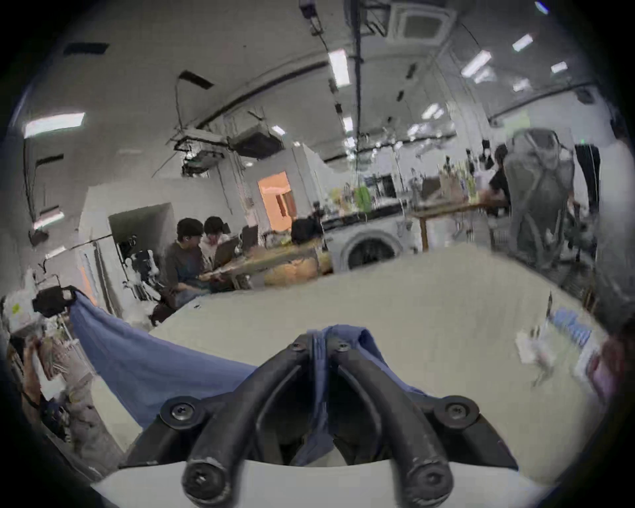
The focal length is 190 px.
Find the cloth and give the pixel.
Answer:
[155, 356]

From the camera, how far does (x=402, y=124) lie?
658.5cm

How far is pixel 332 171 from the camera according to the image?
7.726 metres

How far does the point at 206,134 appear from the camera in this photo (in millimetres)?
3258

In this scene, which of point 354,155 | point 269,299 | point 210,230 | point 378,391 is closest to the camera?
point 378,391

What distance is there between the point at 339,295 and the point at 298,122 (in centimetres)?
838.2

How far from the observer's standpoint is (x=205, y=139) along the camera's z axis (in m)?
3.424

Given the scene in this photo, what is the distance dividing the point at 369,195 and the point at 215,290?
57.51 inches

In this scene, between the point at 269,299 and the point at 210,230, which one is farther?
the point at 210,230

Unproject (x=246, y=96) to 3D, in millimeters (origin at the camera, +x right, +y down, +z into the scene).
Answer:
(-1457, -3261, 2801)

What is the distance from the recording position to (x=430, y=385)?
0.928ft

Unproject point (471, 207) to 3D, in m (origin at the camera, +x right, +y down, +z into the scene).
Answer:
(1.082, -0.331, 1.009)

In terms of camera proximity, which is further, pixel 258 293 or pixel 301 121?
pixel 301 121

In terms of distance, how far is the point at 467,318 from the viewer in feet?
1.331

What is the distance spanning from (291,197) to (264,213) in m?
1.110

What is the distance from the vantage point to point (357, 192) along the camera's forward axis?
120.9 cm

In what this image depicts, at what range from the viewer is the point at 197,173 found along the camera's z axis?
16.783 feet

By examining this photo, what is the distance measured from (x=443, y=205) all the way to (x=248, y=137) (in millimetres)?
5097
